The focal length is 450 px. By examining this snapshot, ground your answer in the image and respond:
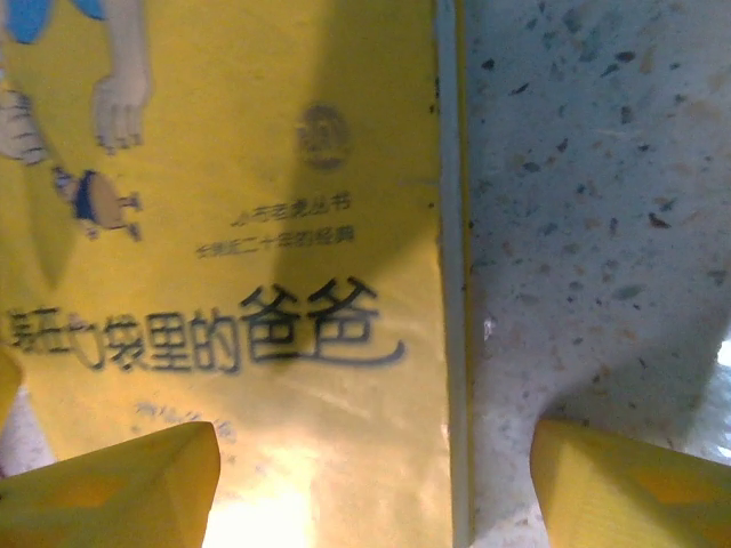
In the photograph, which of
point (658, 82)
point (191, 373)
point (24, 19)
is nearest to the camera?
point (658, 82)

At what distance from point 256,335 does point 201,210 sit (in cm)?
2.8

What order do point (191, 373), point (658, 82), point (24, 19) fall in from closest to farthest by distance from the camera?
point (658, 82) → point (24, 19) → point (191, 373)

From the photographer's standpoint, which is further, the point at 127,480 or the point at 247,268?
the point at 247,268

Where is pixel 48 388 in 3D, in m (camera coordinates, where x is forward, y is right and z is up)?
(0.136, -0.098, -0.034)

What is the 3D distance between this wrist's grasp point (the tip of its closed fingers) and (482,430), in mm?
24

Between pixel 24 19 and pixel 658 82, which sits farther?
pixel 24 19

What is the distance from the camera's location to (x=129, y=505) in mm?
62

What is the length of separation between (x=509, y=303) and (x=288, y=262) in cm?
4.3

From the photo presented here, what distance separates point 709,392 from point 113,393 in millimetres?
138

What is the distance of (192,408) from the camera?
112 millimetres

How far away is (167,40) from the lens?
7.6cm

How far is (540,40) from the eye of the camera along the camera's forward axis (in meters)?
0.066

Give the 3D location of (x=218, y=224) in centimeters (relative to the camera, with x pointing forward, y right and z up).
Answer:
(8.7, -2.9, 1.1)

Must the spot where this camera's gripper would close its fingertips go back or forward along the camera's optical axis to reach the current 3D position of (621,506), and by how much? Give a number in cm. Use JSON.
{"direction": "back", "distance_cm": 3.1}

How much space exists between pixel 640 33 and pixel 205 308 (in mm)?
91

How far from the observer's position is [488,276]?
0.275 feet

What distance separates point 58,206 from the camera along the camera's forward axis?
10.1 cm

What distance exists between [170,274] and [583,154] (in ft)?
0.273

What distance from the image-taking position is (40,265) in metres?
0.112

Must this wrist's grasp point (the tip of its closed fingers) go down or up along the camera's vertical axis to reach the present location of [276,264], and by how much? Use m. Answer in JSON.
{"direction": "up", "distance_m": 0.037}

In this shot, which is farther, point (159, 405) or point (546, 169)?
point (159, 405)

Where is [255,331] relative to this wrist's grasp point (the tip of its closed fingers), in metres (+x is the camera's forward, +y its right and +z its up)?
(0.002, -0.025, 0.023)

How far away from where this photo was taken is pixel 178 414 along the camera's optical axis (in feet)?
0.378

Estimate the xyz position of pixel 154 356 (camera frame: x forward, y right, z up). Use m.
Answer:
(0.110, -0.052, -0.019)

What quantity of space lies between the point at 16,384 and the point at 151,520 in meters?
0.077

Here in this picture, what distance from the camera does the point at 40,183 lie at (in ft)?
0.331
